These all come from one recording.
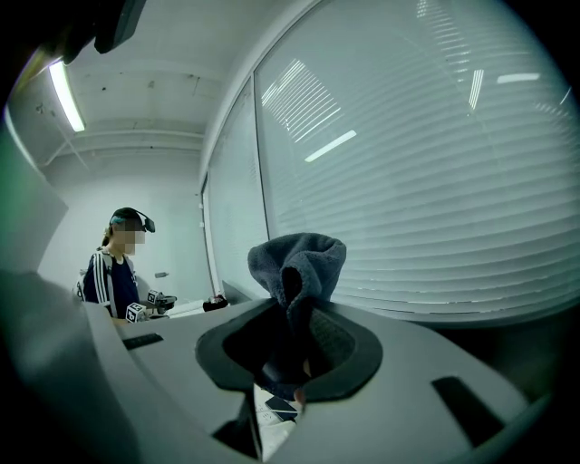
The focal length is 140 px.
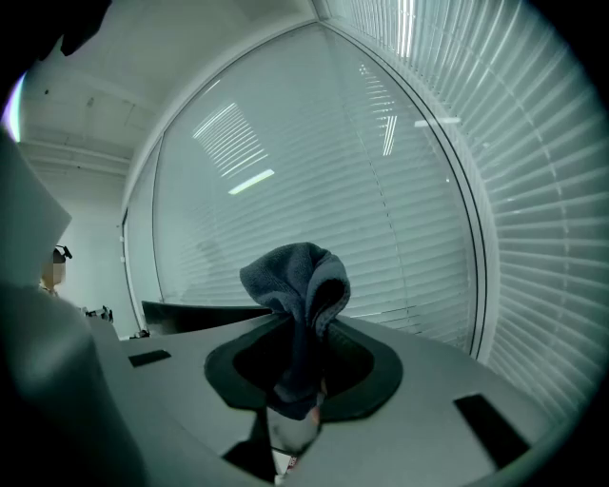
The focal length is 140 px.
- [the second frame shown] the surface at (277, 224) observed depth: 34 centimetres
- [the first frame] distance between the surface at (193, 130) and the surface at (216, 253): 249 centimetres
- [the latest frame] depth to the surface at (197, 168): 46 centimetres
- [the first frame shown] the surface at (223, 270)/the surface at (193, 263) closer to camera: the surface at (223, 270)
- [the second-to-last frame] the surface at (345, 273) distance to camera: 31 centimetres
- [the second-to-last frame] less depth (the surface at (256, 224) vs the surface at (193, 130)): the surface at (256, 224)
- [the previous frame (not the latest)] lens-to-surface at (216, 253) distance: 136 centimetres
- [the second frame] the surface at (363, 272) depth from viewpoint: 28 centimetres
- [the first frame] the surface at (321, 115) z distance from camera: 31 centimetres
